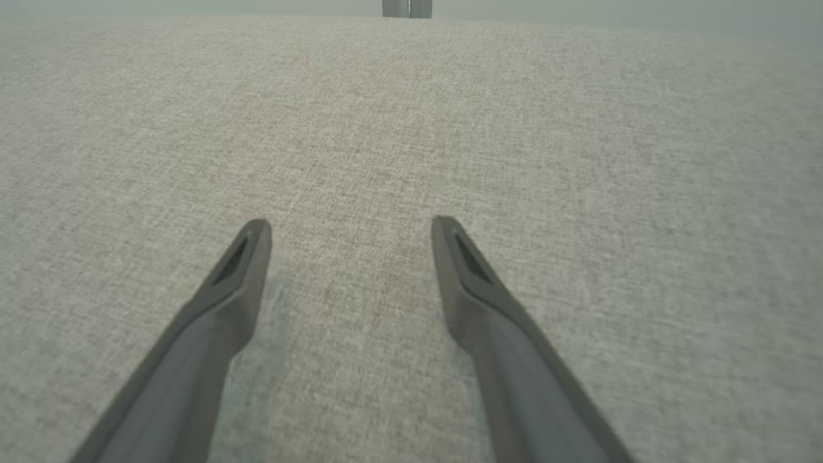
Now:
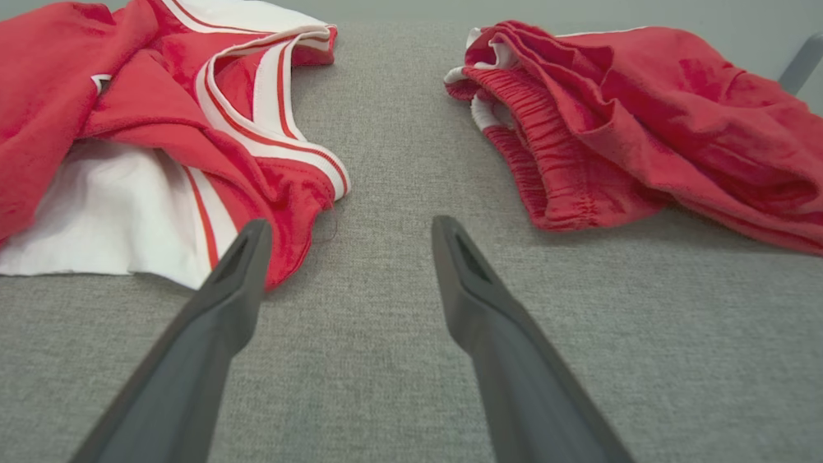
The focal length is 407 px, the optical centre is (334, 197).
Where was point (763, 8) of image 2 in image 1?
out of view
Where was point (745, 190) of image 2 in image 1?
out of view
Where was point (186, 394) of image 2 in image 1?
on the gripper
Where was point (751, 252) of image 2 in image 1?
out of view
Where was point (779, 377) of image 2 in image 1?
out of view
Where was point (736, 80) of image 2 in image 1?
out of view
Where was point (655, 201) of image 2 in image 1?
out of view
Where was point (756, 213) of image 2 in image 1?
out of view
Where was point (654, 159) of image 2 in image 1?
out of view
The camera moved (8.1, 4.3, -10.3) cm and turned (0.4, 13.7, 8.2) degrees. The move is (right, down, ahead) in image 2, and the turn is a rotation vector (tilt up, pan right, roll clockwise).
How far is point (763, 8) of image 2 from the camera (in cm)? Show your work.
In image 1: out of view, so can't triangulate
Depth by eye: about 60.5 cm
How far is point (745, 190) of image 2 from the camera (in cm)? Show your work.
In image 1: out of view, so can't triangulate
Depth by eye: about 15.3 cm
